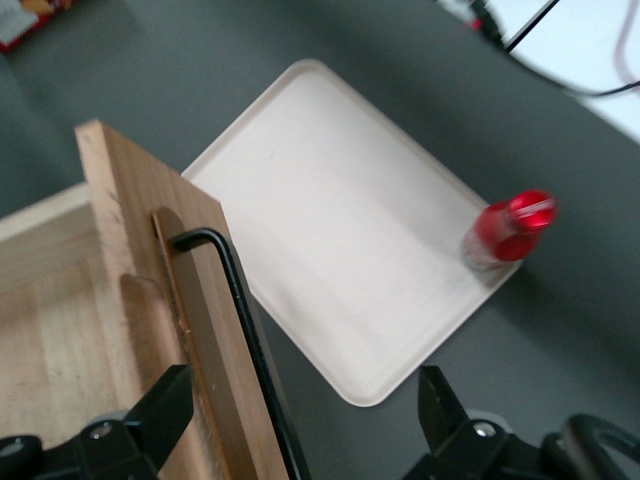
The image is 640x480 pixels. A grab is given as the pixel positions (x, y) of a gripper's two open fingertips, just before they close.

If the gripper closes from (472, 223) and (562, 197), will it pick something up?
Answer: Yes

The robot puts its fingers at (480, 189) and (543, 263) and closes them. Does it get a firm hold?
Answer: Yes

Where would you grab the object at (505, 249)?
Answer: [[493, 201], [538, 244]]

